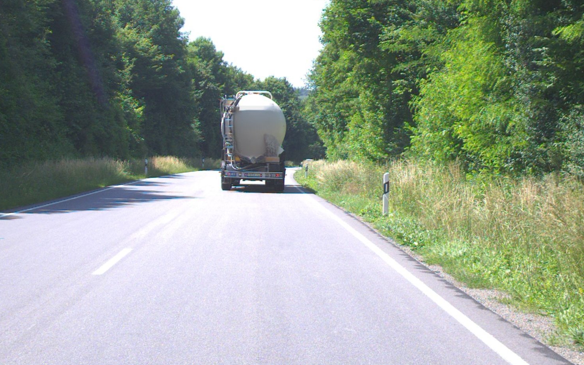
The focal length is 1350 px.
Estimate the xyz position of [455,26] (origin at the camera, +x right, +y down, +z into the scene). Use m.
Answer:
(6.28, -5.96, 51.93)

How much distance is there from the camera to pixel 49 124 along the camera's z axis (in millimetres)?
66826

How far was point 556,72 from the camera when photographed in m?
29.1

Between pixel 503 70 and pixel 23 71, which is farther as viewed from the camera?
pixel 23 71

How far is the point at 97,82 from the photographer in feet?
256

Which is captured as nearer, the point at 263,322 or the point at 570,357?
the point at 570,357

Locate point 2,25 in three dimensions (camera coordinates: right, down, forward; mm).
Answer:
(-11189, -6011, 51969)

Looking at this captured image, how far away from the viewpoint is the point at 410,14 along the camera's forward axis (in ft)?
186

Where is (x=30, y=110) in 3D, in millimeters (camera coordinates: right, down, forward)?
(-11203, -3062, 57575)

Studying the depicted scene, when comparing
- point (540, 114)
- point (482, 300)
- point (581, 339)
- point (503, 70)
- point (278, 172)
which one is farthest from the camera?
point (278, 172)

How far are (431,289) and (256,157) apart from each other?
36724 millimetres

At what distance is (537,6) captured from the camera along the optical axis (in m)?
30.9

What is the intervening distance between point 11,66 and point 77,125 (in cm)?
1560

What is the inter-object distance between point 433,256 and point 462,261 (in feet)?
5.75

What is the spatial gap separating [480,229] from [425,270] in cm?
474

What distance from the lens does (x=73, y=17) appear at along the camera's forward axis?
79.1 meters

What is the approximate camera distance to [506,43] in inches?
1376

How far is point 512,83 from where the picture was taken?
34.5 metres

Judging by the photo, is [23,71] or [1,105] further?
[23,71]

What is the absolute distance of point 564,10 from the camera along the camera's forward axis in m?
31.4

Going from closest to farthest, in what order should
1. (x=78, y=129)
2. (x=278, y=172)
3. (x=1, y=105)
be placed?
(x=278, y=172)
(x=1, y=105)
(x=78, y=129)

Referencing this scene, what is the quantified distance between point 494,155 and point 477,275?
22.4 meters

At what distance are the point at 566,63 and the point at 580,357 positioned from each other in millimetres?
18785
